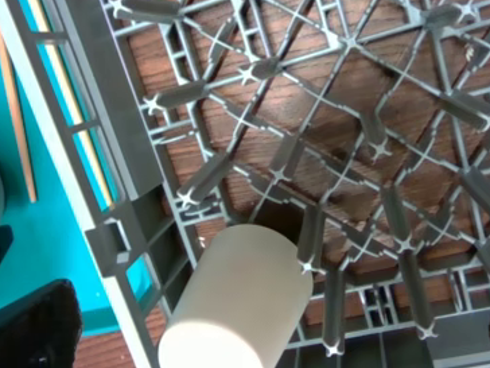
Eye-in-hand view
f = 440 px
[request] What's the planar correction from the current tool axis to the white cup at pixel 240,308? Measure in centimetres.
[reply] The gripper should go 2.2 centimetres left and 9.6 centimetres down.
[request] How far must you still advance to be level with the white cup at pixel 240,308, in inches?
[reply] Around 3.7 inches to go.
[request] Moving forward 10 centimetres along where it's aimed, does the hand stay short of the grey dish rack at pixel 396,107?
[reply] Yes.
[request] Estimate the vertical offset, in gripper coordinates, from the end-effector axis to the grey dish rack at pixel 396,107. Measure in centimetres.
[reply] It's 2.7 centimetres down in the gripper's frame.
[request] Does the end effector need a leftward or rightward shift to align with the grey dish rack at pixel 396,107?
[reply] Looks like right.
